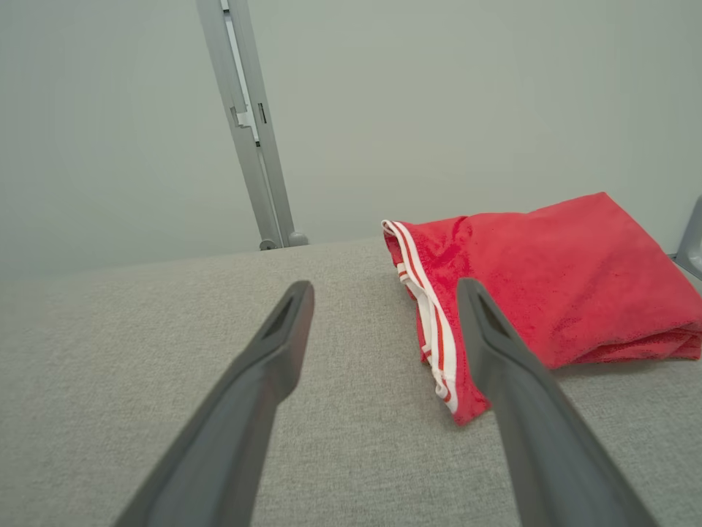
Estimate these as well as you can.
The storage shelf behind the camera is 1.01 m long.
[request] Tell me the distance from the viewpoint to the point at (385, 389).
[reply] 24.1 centimetres, roughly.
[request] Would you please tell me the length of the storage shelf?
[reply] 1.01 m
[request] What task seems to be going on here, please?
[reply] Picking up or folding fabric
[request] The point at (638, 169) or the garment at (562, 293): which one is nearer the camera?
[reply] Should be the garment at (562, 293).
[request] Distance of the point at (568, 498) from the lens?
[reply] Depth: 5.3 centimetres.
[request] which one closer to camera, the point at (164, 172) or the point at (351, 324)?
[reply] The point at (351, 324), I think.
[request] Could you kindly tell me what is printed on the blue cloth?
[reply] The cloth is red, not blue.
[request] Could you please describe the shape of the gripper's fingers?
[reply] They are long and narrow, with blunt, rounded tips.
